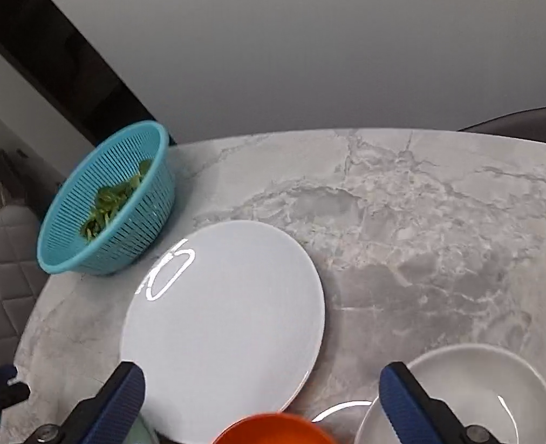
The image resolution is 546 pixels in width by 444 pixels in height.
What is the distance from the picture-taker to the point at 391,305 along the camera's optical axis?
0.257 m

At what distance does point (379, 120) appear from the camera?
2.734 feet

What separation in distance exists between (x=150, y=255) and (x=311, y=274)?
229 mm

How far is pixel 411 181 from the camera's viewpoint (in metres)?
0.322

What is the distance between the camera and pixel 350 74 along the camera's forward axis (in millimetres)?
750

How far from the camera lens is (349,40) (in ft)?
2.198

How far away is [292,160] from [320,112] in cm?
54.0

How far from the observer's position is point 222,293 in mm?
333

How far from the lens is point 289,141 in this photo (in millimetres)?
436

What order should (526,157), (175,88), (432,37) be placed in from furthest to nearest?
1. (175,88)
2. (432,37)
3. (526,157)

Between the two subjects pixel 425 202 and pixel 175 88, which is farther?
pixel 175 88

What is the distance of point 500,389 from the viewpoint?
0.588 ft

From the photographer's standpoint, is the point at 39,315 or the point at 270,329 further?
the point at 39,315

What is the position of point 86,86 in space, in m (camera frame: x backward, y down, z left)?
(-2.840, -1.485, 1.880)

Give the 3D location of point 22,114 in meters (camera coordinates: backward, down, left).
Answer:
(-1.442, -0.698, 1.416)

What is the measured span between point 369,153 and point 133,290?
1.102ft

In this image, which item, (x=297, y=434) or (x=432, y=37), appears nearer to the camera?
(x=297, y=434)

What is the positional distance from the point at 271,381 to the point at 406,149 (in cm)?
28.4

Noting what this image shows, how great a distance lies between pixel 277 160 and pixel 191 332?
0.773ft

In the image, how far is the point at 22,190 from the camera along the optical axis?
1.531 meters

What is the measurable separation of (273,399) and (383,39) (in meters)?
0.727

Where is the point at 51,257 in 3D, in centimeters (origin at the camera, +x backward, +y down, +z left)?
(-38.8, 3.9, 31.1)

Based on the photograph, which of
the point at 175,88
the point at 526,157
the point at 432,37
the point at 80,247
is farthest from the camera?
the point at 175,88
